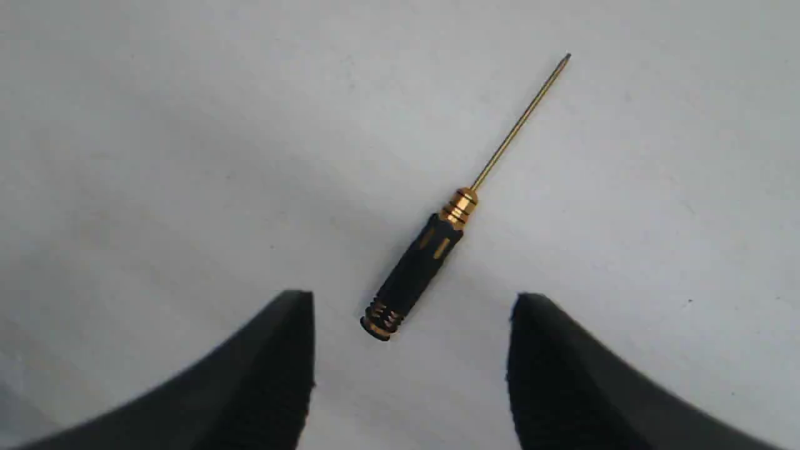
Q: What is the depth value of the screwdriver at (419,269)? Write numbers in words.
A: Two hundred seventy-three millimetres
Q: For this frame, decide whether the end effector is aligned with the screwdriver to within 30 millimetres. Answer yes or no.
A: No
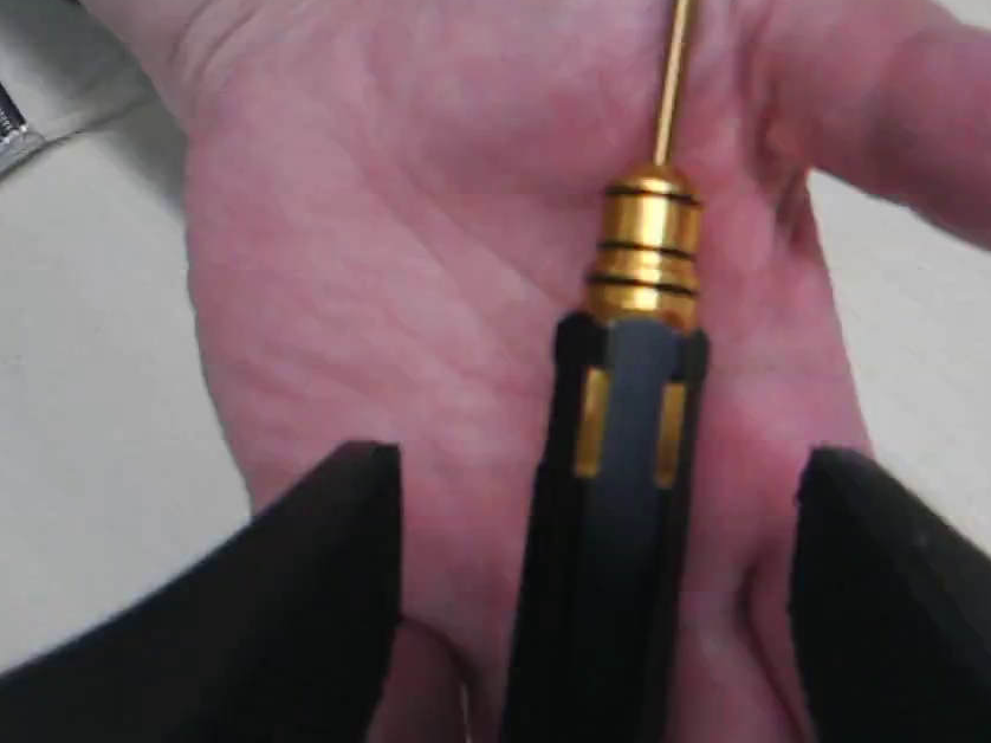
Q: What is the depth value of the screwdriver? Write numbers in words.
A: One hundred seventeen millimetres
